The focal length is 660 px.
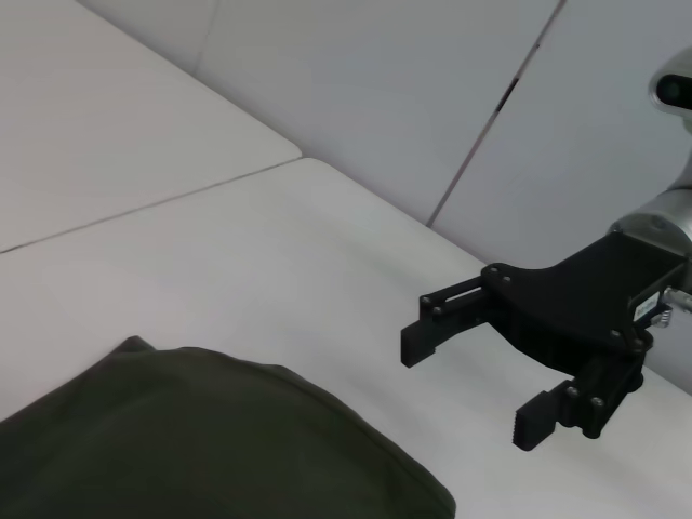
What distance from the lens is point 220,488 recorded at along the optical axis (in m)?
0.358

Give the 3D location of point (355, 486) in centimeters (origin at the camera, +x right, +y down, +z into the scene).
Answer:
(1.0, 13.5, 40.2)

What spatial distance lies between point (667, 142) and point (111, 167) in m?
0.553

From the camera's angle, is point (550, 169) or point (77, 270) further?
point (550, 169)

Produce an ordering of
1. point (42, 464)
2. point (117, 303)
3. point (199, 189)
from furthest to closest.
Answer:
point (199, 189) > point (117, 303) > point (42, 464)

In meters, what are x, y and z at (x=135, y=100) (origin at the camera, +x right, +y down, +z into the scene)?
(-0.226, -0.183, 0.739)

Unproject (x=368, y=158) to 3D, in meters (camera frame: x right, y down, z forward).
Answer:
(0.037, -0.134, 0.833)

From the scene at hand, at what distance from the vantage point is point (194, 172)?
660 millimetres

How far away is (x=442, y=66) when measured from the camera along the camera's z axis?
2.493ft

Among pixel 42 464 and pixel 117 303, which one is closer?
pixel 42 464

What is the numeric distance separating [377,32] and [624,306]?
21.68 inches

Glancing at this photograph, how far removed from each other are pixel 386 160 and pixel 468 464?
446 mm

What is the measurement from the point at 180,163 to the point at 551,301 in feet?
1.456

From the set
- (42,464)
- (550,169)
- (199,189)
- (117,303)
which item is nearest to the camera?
(42,464)

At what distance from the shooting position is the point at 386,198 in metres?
0.835

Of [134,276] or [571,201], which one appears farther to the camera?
[571,201]

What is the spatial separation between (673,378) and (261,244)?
497mm

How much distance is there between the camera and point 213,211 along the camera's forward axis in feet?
2.006

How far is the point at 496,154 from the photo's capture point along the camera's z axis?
767mm

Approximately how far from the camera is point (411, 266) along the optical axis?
0.701 m

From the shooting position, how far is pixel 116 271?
47.4 cm

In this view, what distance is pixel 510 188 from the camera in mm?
772

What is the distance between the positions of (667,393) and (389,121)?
0.438 m
